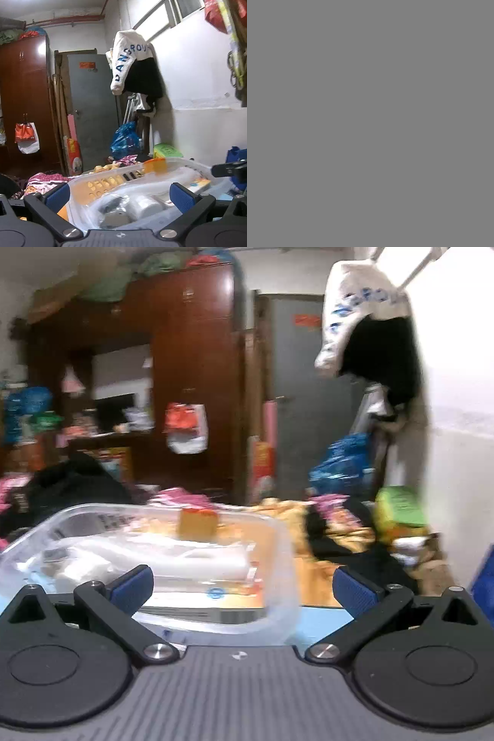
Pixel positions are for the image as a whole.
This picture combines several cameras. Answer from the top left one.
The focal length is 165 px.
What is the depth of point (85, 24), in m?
2.450
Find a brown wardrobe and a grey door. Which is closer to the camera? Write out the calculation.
Brown wardrobe: at (25, 96), depth ~ 200.2 cm
Grey door: at (93, 110), depth ~ 265.6 cm
Depths: 200.2 < 265.6
Closer: brown wardrobe
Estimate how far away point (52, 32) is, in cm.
232.0
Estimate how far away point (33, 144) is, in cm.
211.7
